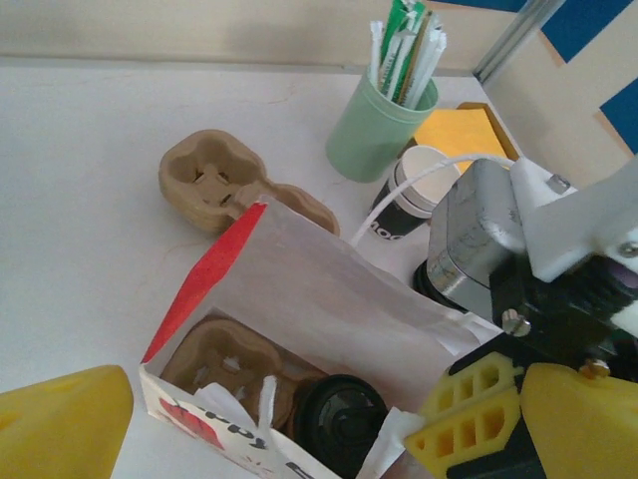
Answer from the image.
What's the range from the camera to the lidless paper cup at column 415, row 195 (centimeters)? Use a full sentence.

The range from the camera to the lidless paper cup at column 415, row 195 is 46.3 cm.

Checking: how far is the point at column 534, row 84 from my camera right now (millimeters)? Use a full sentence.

Along the camera's viewing axis, the point at column 534, row 84 is 822 mm out.

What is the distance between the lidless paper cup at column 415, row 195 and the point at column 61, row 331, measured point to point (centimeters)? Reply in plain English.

Straight-line distance, the lidless paper cup at column 415, row 195 to the point at column 61, row 331: 40.6 cm.

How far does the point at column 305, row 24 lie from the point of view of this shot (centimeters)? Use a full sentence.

In camera coordinates, the point at column 305, row 24 has a depth of 64.9 cm.

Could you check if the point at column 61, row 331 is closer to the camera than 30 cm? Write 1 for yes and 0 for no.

0

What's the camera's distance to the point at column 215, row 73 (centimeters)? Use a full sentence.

The depth of the point at column 215, row 73 is 61.7 cm.

